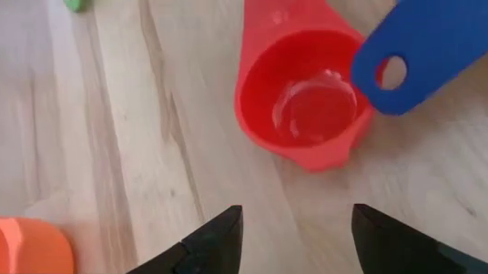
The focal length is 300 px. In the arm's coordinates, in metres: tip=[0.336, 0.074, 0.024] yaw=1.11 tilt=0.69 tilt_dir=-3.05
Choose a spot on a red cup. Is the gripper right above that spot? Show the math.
Red cup: at (304, 112)
Where the gripper would land: (316, 219)
Offset right in the picture: about -0.002 m
Offset up in the picture: about 0.049 m
Picture right, in the arm's axes = (cos(yaw), sin(yaw)) = (cos(1.11), sin(1.11)) = (0.445, 0.896)
Picture up, in the arm's axes = (-sin(yaw), cos(yaw)) = (-0.896, 0.445)
Move = offset right * picture right + offset up * picture up = -0.002 * (0.445, 0.896) + 0.049 * (-0.896, 0.445) = (-0.045, 0.020) m
Target = tip + move = (0.336, 0.074) + (-0.045, 0.020) = (0.291, 0.094) m
Distance to move = sqrt((-0.045)^2 + 0.020^2) = 0.049 m
Lined up (within 0.02 m)? 0.049 >= 0.02, so no
